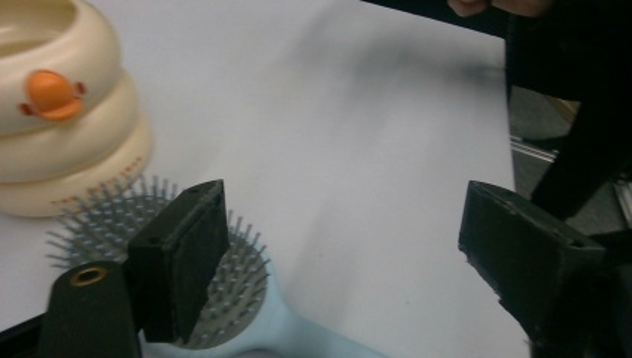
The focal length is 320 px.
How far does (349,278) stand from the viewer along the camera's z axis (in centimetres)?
19.5

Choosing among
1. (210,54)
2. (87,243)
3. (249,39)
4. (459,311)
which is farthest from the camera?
(249,39)

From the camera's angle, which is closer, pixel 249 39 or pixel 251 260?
pixel 251 260

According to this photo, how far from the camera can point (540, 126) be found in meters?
1.608

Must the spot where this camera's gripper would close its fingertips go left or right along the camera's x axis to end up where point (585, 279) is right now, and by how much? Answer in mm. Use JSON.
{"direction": "right", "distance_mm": 44}

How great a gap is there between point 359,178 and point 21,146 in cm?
19.9

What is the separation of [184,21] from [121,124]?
0.245 metres

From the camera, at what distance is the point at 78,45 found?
150mm

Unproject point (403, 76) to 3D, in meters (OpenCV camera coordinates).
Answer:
(0.095, -0.109, 0.346)

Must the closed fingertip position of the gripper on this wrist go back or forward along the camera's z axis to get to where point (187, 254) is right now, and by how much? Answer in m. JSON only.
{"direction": "back", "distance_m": 0.042}

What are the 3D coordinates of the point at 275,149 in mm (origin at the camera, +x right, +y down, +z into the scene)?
(-31, -23, 256)

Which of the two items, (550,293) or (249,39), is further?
(249,39)

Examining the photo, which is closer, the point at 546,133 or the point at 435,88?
the point at 435,88

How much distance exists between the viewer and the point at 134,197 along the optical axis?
0.181 meters

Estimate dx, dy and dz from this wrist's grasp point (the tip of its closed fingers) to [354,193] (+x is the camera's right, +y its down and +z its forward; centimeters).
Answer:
(1.8, 0.4, 12.6)

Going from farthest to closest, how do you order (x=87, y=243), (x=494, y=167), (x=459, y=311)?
(x=494, y=167)
(x=459, y=311)
(x=87, y=243)

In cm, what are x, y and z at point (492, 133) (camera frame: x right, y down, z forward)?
(16.8, -4.2, 30.2)

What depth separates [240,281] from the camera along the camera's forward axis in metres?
0.162

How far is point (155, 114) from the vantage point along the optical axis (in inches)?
10.50

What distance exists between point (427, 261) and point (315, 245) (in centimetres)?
7.4

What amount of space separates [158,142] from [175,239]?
8.06 inches

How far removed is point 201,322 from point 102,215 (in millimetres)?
81

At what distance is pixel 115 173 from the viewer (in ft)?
0.632

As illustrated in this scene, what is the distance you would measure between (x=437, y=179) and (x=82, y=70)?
238mm

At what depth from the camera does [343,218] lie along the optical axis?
0.223 m

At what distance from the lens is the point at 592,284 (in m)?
0.065

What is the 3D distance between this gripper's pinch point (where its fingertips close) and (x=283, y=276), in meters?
0.098
